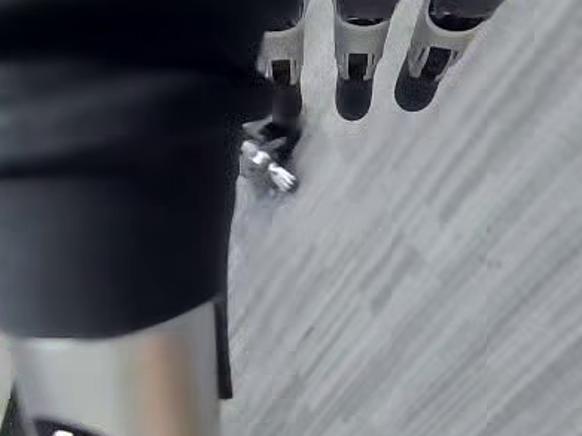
What's the camera's distance to the spot at pixel (61,290)?
Answer:
around 8 cm
From this vantage point, how far off is the spot at pixel (167,374)?
Answer:
around 7 cm
If I'm looking through this camera, how far away is the spot at pixel (133,365)?
Answer:
around 7 cm
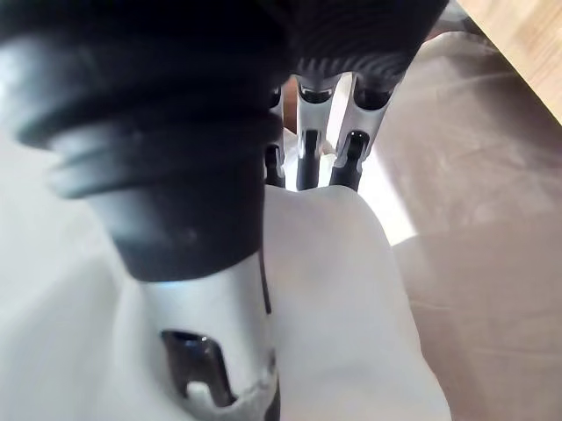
What's the camera's distance to the spot at pixel (342,165)?
Answer:
around 13 cm
From this vantage point, how far off is the spot at pixel (308,65)?
Answer:
around 7 cm
If I'm looking through this camera, how far away is the spot at pixel (234,381)?
Answer:
around 7 cm
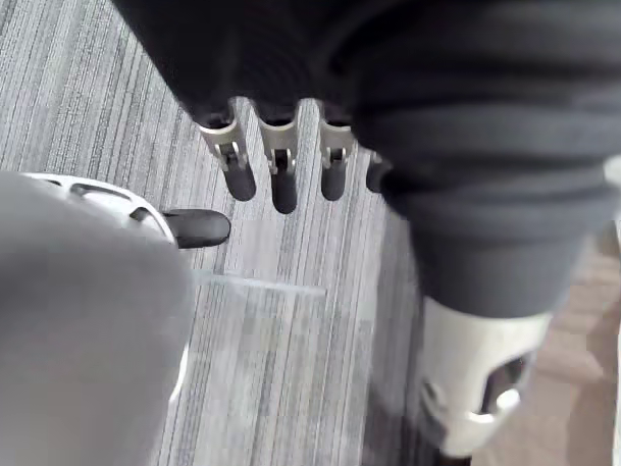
What's the camera's distance to the spot at pixel (179,170)?
Answer:
around 56 cm
From this vantage point, how far off is the spot at pixel (582,288)?
Answer:
around 27 cm
If I'm looking through this camera, how far away is the spot at pixel (293,214)?
Answer:
around 63 cm
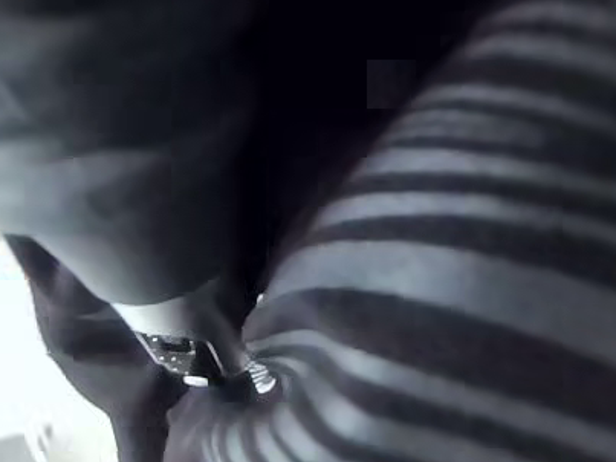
What's the camera's distance to the spot at pixel (225,187)?
Answer:
around 6 cm
From this vantage point, how far off is the spot at pixel (566,442)?
Answer:
around 4 cm
If I'm looking through this camera, how far away is the spot at pixel (447,344)?
Answer:
around 4 cm
